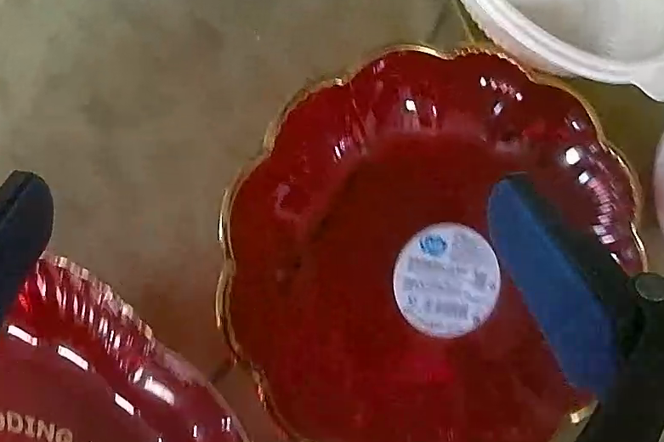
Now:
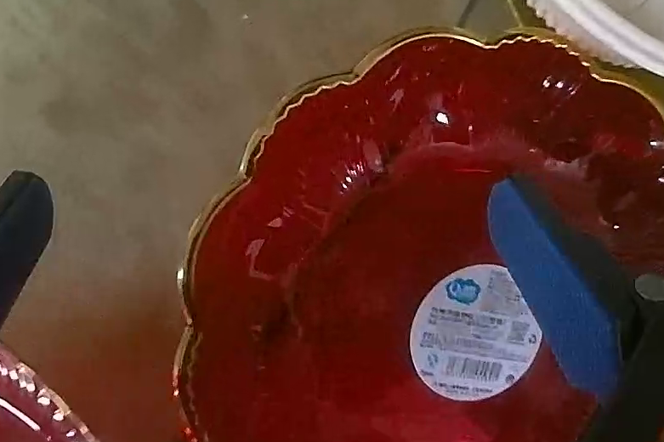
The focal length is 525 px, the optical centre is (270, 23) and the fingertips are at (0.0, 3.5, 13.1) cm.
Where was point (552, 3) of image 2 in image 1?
[496, 26]
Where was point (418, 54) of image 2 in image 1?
[393, 63]
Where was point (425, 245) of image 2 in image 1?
[402, 209]
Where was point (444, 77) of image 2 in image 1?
[413, 80]
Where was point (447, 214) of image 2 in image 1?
[419, 185]
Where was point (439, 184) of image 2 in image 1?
[411, 162]
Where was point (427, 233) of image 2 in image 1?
[403, 199]
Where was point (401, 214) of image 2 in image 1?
[382, 185]
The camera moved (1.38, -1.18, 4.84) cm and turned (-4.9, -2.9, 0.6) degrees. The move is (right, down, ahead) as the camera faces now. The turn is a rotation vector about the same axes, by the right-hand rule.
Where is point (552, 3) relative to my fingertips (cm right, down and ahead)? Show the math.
Match in image 1: (496, 26)
Lens distortion: too large to triangulate
Depth: about 14.5 cm
Right of the camera: about 8.7 cm
Down from the camera: about -0.6 cm
Offset = (right, down, depth) - fingertips = (8.7, -0.6, 14.5) - (0.0, 3.5, 13.1) = (8.7, -4.1, 1.4) cm
Is that point where the fingertips would close? no
